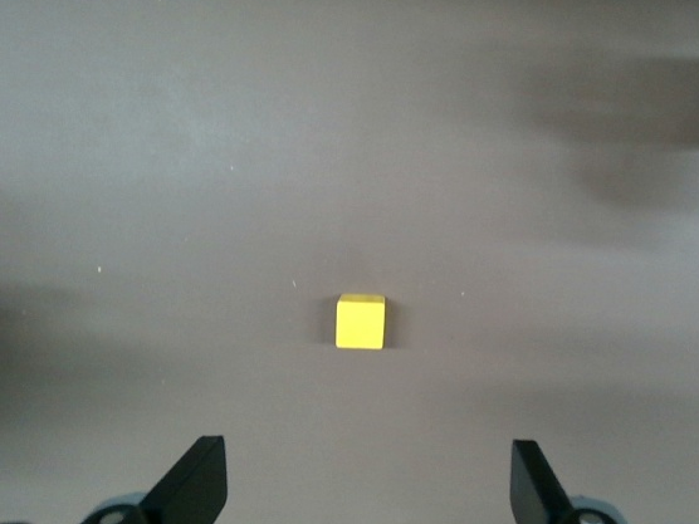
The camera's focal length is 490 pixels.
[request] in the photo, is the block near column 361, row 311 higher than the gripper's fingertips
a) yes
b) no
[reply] a)
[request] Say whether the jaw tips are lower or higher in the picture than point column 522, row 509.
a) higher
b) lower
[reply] a)
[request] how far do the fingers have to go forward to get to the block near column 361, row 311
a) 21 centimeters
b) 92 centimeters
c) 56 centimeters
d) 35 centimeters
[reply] d)
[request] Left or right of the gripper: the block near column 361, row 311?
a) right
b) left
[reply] b)
